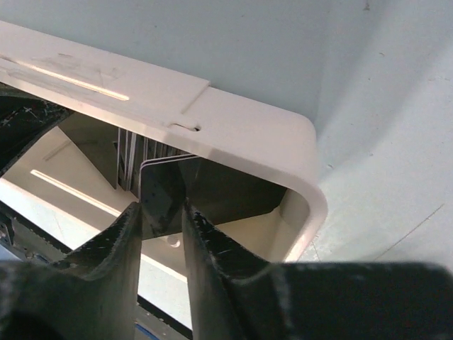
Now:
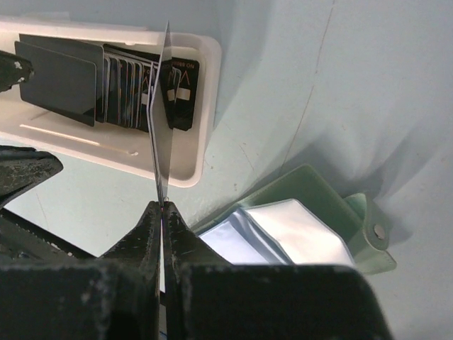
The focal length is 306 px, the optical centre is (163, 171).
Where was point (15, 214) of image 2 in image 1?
[29, 220]
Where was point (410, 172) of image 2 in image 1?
out of view
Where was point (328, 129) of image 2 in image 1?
[446, 253]
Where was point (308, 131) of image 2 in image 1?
[412, 247]
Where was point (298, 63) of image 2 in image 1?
[430, 171]
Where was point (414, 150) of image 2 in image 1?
out of view
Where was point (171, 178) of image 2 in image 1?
hidden
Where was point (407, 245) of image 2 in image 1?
out of view
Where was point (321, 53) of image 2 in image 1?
out of view
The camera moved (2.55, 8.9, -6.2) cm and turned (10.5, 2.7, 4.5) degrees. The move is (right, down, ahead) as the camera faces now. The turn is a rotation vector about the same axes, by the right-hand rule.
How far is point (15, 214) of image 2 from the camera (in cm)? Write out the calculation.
In image 1: (29, 220)
Lens distortion: small
Without the rotation = (29, 220) rotated by (-10.5, -2.7, -4.5) degrees = (11, 294)
Parallax in y = 294 - 214 = 80 px
Pixels from centre = 294 - 171 = 123 px
Depth = (focal length * move down - pixels from centre * move ahead) / parallax = (306 * 8.9 - 123 * (-6.2)) / 80 = (2723.4 - (-762.6)) / 80 = 3486 / 80 = 43.6 cm
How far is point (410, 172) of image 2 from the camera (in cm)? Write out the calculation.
In image 1: out of view, so can't triangulate
Estimated depth ≈ 20.6 cm
